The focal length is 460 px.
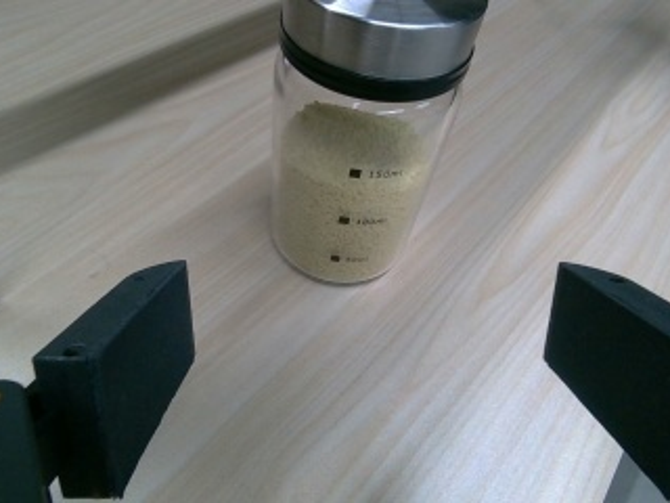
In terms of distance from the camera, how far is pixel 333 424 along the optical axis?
0.651ft

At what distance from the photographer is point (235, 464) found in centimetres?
18.4

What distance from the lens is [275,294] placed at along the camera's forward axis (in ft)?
0.778

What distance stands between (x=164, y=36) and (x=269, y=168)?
0.190 metres

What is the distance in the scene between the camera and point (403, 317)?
9.29 inches

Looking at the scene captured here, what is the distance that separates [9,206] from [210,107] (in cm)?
14.5

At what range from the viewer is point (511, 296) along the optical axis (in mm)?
251

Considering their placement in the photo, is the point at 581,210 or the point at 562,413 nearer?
the point at 562,413

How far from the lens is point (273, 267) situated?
24.8cm

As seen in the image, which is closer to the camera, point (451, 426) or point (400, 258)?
point (451, 426)

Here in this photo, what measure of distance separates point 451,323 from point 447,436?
0.058 meters

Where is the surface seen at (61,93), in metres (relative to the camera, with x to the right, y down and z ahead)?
(-0.198, -0.115, 0.325)

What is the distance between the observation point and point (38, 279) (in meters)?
0.228

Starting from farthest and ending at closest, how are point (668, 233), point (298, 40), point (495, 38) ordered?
point (495, 38)
point (668, 233)
point (298, 40)

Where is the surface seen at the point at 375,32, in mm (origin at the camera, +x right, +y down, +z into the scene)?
(13, -72, 149)

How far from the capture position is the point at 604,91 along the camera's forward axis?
40.3 centimetres

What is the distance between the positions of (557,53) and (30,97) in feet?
1.501

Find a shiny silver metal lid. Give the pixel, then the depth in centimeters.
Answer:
(377, 32), 14.9 centimeters
